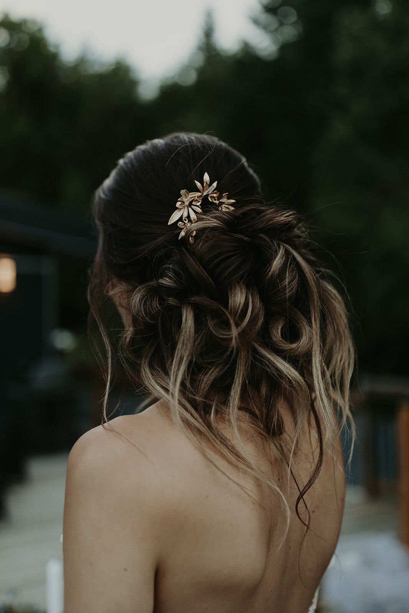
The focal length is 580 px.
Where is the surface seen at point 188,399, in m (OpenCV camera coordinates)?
(-0.03, 0.16, 1.01)

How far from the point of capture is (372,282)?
926cm

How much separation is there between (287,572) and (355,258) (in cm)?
1038

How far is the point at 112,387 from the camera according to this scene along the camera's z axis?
106cm

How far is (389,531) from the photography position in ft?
14.7

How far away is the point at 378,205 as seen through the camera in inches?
353

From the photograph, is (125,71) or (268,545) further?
(125,71)

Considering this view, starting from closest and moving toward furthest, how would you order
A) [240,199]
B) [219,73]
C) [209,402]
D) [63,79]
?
1. [209,402]
2. [240,199]
3. [219,73]
4. [63,79]

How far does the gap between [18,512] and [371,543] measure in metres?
3.08

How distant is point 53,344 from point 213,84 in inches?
374

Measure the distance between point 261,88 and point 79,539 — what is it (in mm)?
13274

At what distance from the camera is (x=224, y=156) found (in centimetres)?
126

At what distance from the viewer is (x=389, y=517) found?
481 cm

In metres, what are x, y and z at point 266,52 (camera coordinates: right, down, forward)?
(1.38, -5.66, 12.99)

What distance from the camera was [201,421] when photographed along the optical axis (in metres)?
0.97

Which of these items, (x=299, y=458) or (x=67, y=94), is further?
(x=67, y=94)

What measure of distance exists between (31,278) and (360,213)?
17.4 ft

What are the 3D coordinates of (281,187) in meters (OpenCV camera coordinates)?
(1.83, -2.83, 13.91)

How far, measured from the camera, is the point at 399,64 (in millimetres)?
8133

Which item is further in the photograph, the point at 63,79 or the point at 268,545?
the point at 63,79

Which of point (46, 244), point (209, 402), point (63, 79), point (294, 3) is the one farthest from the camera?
point (63, 79)

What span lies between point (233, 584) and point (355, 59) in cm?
900

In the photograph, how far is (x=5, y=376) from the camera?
6129 mm
